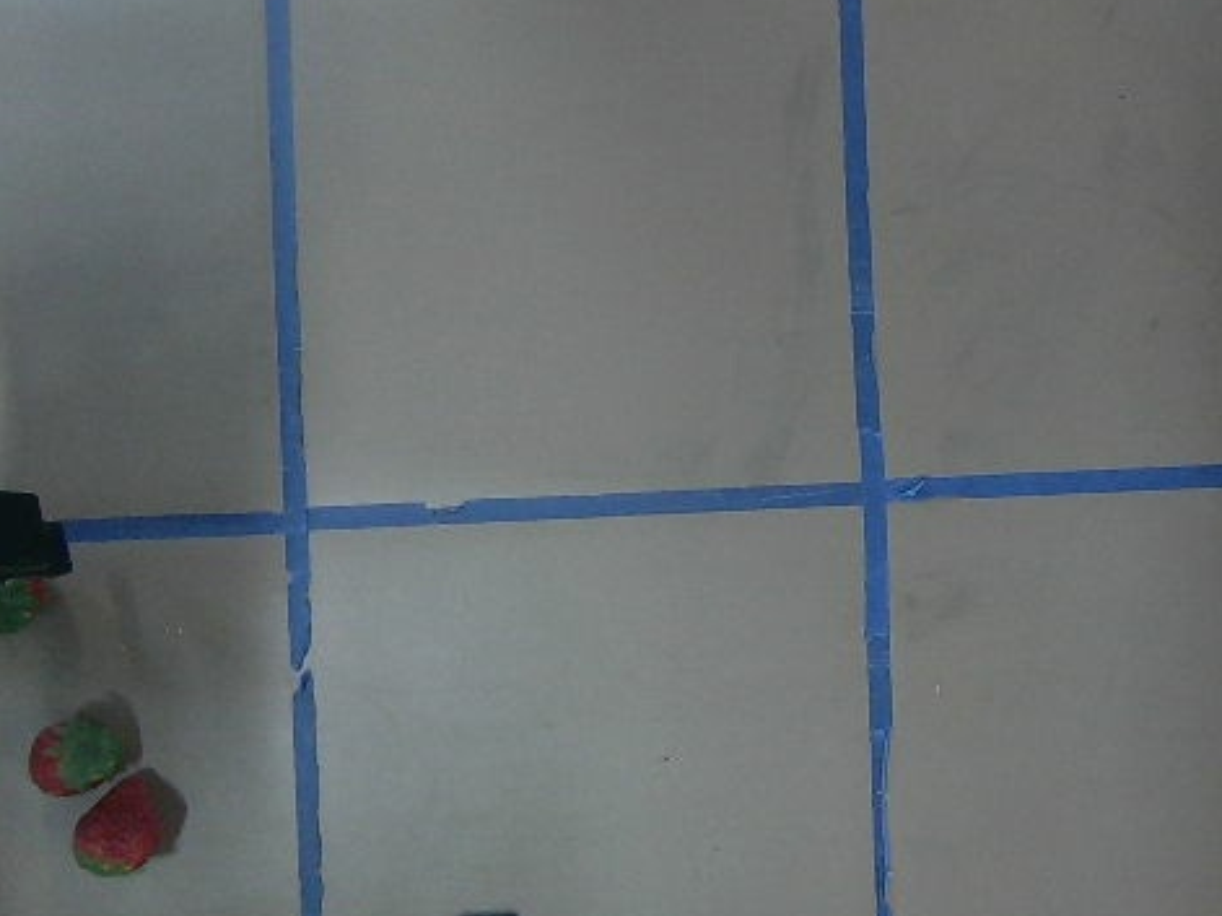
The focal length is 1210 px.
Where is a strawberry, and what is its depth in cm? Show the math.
Position in the image: (79, 751)
Endpoints: (60, 721), (88, 788)
Span in the image = sqrt((88 - 60)^2 + (788 - 721)^2) = 73 px
Physical span: about 2.9 cm
Distance = focal length * physical span / span in the image = 1210 * 2.9 / 73 = 48.1 cm
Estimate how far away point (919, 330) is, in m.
0.513
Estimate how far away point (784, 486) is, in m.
0.513
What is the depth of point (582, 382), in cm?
51.0
